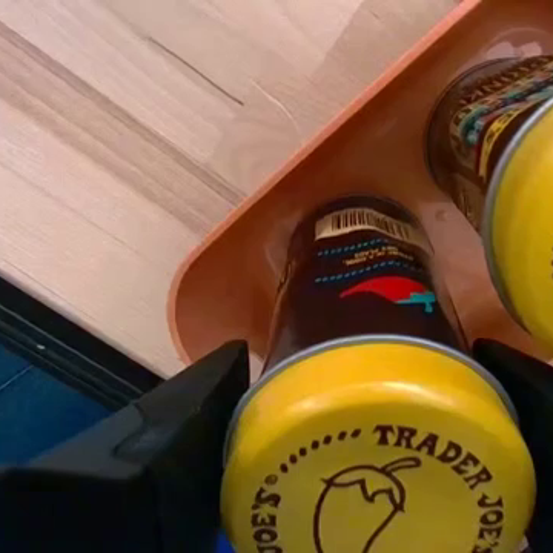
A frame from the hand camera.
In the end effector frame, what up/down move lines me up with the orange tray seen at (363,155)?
34 millimeters up
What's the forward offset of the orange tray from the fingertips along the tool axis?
approximately 80 millimeters
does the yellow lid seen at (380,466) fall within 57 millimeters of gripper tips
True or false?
true
